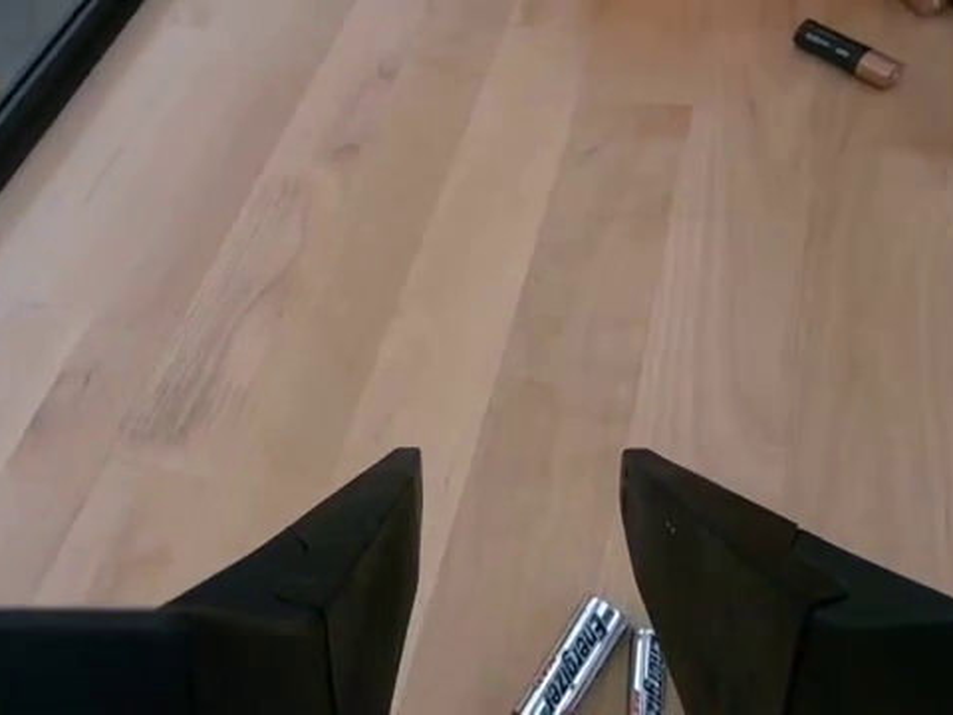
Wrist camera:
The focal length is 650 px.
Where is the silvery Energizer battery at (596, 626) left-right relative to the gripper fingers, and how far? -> Right 0.9 inches.
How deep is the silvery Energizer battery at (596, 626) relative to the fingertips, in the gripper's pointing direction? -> About 1.7 inches.
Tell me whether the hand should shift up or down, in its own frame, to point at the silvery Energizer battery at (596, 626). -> Down.
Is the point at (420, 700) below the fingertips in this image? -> Yes.
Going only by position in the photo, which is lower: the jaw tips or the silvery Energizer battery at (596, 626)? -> The silvery Energizer battery at (596, 626).
